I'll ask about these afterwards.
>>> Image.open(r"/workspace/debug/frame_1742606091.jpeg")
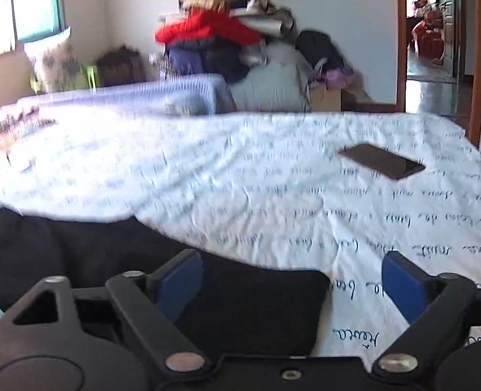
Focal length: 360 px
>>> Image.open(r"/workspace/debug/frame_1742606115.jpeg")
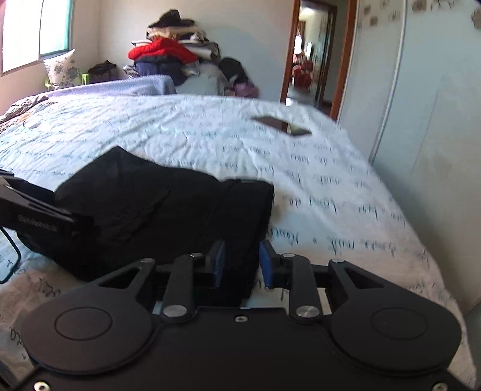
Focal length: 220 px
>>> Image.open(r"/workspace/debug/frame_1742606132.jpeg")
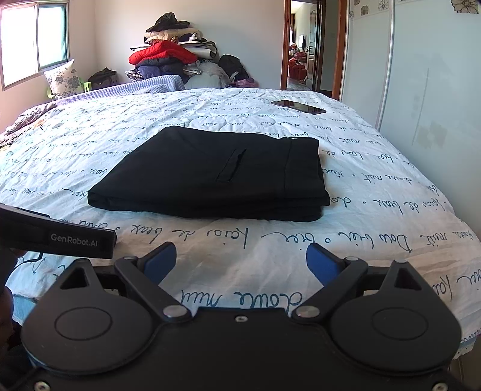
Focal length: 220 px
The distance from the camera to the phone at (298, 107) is 0.6 meters.
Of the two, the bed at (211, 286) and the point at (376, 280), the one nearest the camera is the point at (376, 280).
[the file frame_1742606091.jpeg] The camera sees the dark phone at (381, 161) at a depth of 0.6 meters.
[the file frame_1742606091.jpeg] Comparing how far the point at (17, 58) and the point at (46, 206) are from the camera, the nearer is the point at (46, 206).
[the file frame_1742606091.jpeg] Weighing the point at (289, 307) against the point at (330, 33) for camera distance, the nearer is the point at (289, 307).
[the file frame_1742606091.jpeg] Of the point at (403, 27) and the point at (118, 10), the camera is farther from the point at (118, 10).
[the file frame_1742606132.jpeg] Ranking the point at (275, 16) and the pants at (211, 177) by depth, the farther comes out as the point at (275, 16).
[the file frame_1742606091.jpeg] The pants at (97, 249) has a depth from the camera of 0.5 meters.
